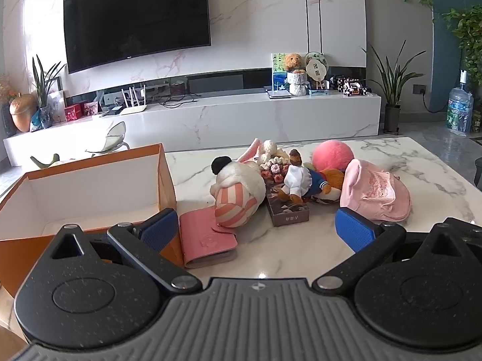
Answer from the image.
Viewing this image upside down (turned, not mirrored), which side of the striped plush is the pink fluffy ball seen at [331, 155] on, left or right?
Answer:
Left
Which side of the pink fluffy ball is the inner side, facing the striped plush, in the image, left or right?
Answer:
Left
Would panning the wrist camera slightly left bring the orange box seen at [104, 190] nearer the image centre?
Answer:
Yes
